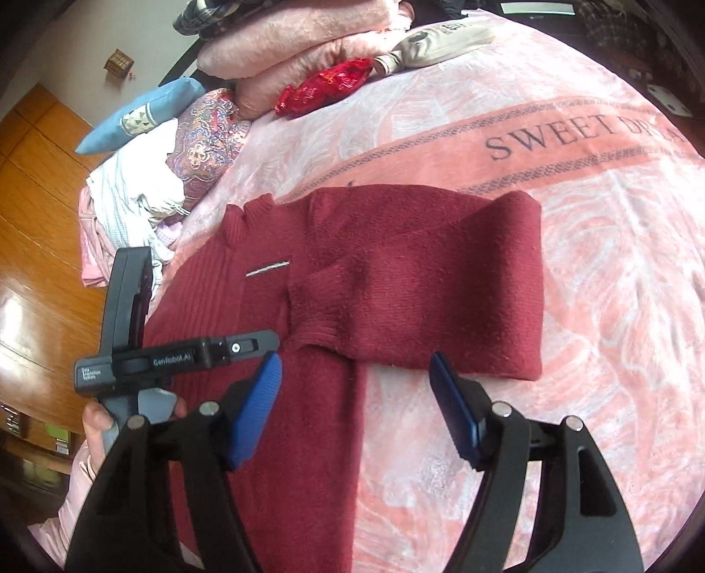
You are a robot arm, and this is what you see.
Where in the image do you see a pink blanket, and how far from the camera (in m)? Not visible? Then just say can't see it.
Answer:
(551,146), 0.202 meters
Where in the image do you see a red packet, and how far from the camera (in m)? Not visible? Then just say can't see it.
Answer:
(326,86), 0.480 meters
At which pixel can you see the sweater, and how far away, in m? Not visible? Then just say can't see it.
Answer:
(397,282), 0.208 meters
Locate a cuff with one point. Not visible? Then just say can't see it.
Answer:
(317,304)
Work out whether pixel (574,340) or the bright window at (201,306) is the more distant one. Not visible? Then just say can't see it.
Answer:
can't see it
